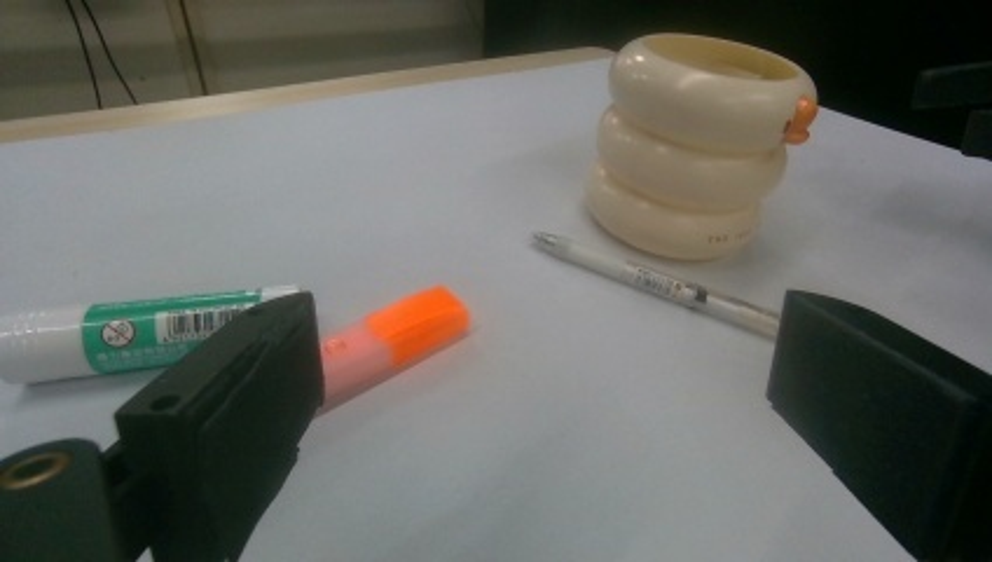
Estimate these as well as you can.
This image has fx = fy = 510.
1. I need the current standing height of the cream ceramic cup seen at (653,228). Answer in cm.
I'd say 3.0cm.
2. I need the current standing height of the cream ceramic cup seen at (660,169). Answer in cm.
It stands 6.2cm high.
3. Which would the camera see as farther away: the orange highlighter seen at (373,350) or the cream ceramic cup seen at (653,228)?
The cream ceramic cup sits farther back.
